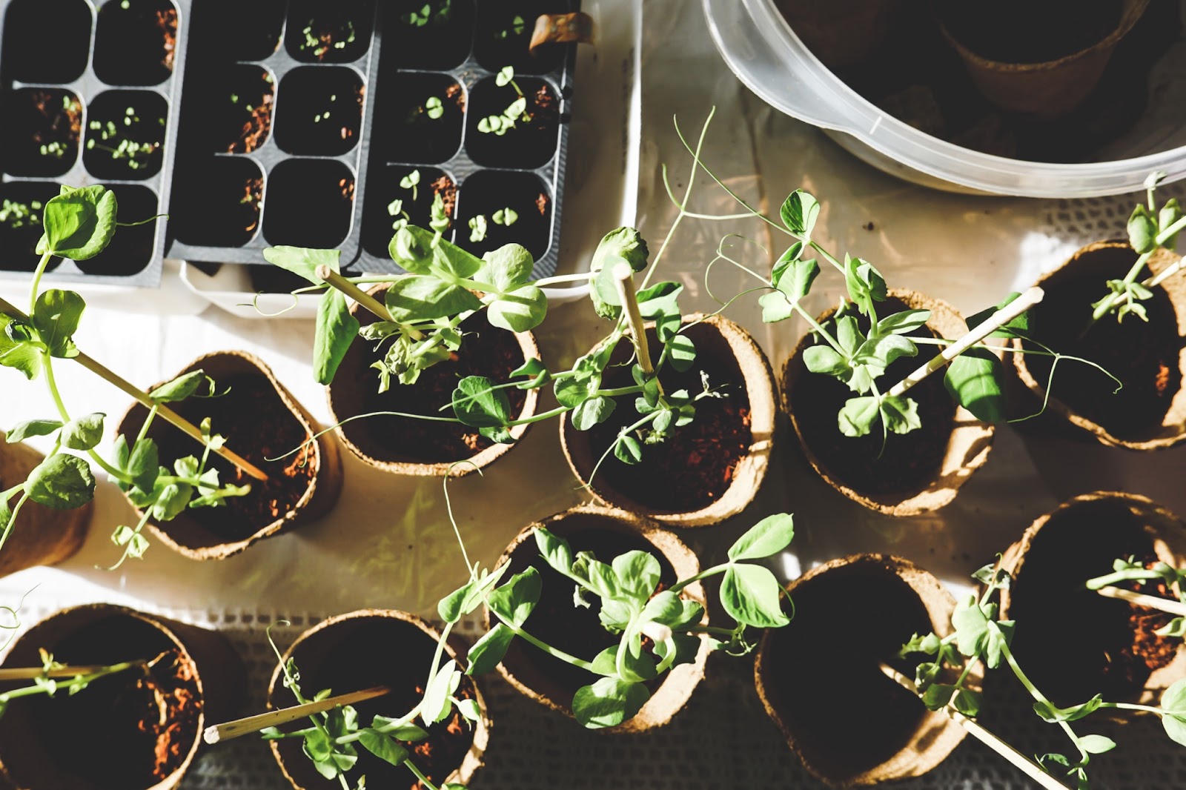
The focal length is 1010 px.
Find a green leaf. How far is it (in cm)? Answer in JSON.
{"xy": [608, 702], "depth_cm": 29.5}
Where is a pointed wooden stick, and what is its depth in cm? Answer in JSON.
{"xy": [287, 714], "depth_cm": 31.4}
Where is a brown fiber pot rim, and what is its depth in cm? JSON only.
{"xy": [929, 725], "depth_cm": 35.7}
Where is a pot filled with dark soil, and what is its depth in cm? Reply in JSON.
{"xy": [852, 675], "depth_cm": 38.0}
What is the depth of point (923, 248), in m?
0.425
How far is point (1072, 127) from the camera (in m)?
0.427
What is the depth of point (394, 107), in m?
0.412
